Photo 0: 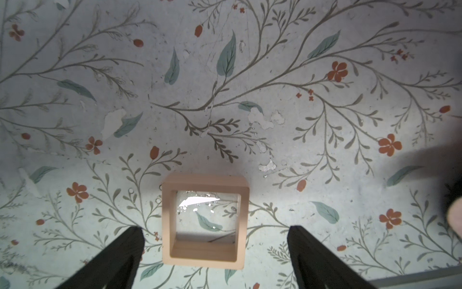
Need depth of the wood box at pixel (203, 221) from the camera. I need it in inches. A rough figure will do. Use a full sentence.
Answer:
Looking through the camera, the wood box at pixel (203, 221) is about 6 inches away.
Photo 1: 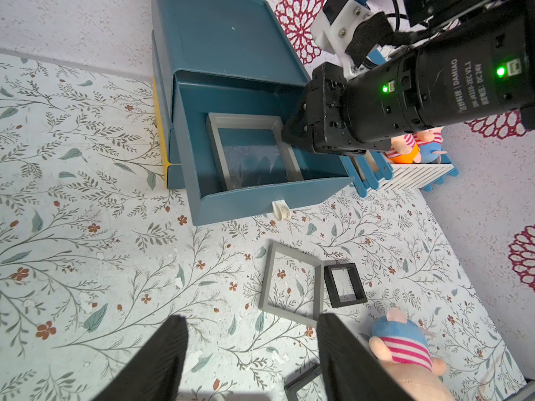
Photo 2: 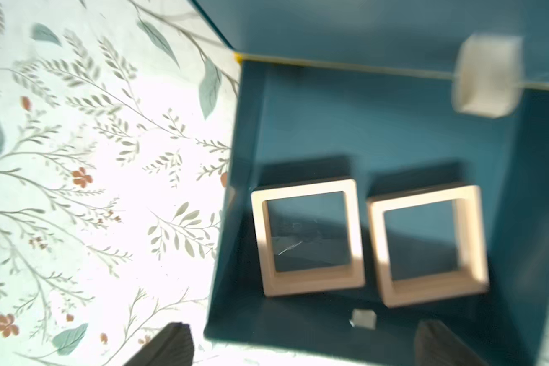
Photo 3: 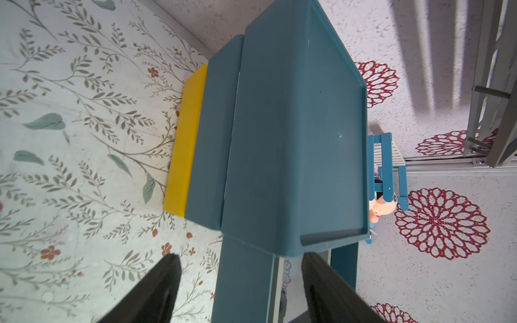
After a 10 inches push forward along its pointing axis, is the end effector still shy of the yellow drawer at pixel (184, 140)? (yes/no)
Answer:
no
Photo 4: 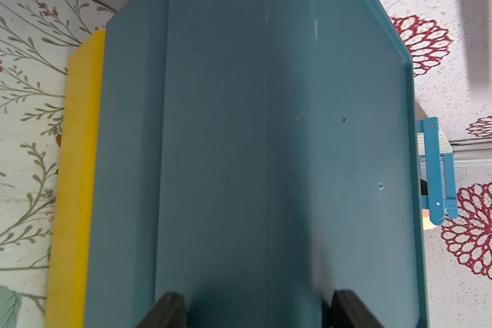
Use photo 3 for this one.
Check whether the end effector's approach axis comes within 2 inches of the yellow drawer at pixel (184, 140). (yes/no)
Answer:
no
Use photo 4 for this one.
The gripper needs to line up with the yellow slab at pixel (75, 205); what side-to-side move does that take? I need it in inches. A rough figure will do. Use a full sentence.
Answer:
The left/right gap between the gripper fingers and the yellow slab at pixel (75, 205) measures 5 inches left.
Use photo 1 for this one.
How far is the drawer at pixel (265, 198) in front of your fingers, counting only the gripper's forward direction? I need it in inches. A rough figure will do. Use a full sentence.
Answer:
Along where the gripper points, the separation between its tips and the drawer at pixel (265, 198) is 6 inches.
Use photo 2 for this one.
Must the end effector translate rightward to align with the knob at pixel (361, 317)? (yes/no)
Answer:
yes
